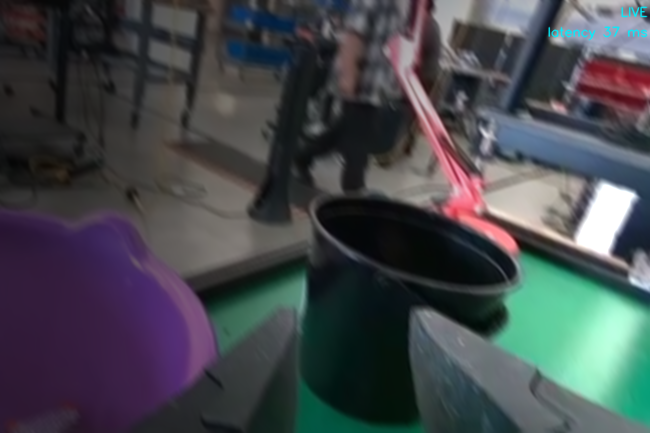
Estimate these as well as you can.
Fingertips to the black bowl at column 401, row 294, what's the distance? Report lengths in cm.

About 17.3 centimeters

